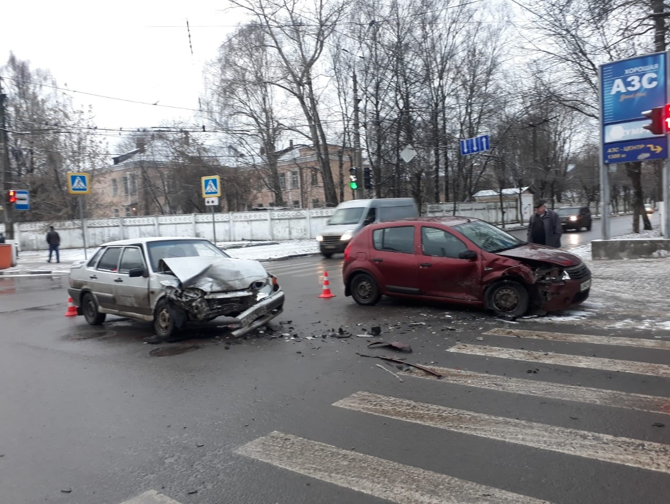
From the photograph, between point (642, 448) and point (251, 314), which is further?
point (251, 314)

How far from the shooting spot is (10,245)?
83.0 ft

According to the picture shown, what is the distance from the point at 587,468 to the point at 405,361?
111 inches

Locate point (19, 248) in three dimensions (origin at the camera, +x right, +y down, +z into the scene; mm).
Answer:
(-21270, -230, 35250)

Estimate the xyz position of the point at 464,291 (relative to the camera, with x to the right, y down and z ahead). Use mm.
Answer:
(2119, 649, 8570)

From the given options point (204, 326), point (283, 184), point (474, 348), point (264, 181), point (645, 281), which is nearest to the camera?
point (474, 348)

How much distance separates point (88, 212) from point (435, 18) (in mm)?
28484

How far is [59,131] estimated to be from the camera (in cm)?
2928

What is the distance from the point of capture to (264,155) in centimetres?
3975

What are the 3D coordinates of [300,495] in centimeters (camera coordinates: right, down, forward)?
(-22, 155, 334)

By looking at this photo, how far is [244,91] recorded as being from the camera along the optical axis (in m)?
37.4

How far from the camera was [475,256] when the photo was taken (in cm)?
841

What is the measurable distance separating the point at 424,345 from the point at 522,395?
2.05 m

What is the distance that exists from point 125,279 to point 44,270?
55.2 feet

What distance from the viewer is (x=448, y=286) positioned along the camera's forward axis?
8742 mm

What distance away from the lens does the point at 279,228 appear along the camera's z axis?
3316 centimetres

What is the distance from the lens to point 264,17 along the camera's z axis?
3394cm

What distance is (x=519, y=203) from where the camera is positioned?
5116 cm

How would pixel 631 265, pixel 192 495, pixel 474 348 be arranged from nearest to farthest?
pixel 192 495, pixel 474 348, pixel 631 265

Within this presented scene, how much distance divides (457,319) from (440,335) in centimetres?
102

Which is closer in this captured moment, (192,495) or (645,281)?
(192,495)

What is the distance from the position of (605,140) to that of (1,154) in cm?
3053

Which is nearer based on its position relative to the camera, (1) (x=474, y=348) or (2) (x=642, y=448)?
(2) (x=642, y=448)
